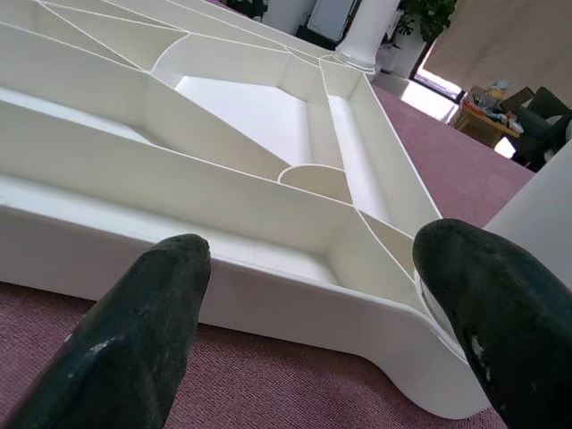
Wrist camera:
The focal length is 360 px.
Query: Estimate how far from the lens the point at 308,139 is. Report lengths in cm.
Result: Somewhere near 27.0 centimeters.
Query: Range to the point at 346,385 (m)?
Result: It's about 0.128 meters away.
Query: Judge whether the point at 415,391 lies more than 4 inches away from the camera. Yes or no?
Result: yes
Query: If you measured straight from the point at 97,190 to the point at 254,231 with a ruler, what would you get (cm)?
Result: The distance is about 6.8 centimeters.
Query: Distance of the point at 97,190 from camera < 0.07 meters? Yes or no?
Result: no
